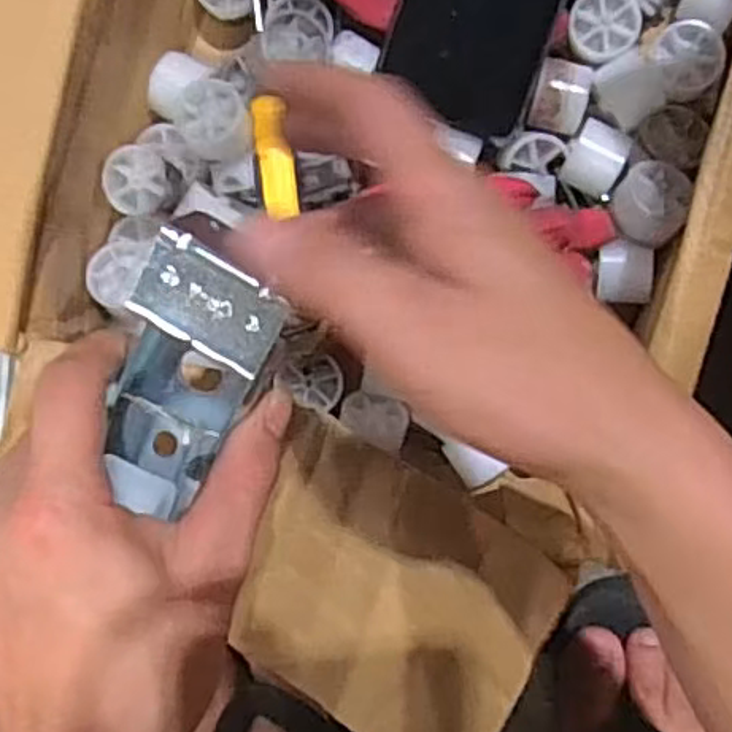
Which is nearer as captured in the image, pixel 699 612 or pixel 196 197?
pixel 699 612

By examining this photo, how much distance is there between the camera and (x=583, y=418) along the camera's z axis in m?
0.225

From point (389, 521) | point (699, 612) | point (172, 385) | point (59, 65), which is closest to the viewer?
point (699, 612)

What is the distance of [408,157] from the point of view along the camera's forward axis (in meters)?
0.249

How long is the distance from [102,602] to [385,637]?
0.183 m

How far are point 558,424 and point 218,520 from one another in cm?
11.6

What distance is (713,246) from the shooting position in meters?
0.353

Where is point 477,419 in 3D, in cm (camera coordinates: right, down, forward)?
(2.8, 1.3, 22.8)

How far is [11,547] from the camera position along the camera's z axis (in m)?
0.260

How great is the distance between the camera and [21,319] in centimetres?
38.1

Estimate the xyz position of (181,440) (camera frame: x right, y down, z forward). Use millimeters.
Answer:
(-65, 26, 326)

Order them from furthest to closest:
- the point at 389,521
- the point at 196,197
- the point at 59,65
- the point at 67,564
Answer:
the point at 196,197 → the point at 389,521 → the point at 59,65 → the point at 67,564

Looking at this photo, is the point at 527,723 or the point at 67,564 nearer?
the point at 67,564

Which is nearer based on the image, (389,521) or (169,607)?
(169,607)

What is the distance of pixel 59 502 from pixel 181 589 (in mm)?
44

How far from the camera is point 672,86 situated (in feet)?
1.440

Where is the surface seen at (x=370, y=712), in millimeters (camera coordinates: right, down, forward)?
(3, 158, 429)

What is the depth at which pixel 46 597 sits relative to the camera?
260mm

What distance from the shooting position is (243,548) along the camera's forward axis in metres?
0.287

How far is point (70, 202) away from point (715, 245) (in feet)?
0.923

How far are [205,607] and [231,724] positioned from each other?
22.1 centimetres

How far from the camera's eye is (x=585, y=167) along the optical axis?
44.1 centimetres

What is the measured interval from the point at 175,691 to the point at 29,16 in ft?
0.868
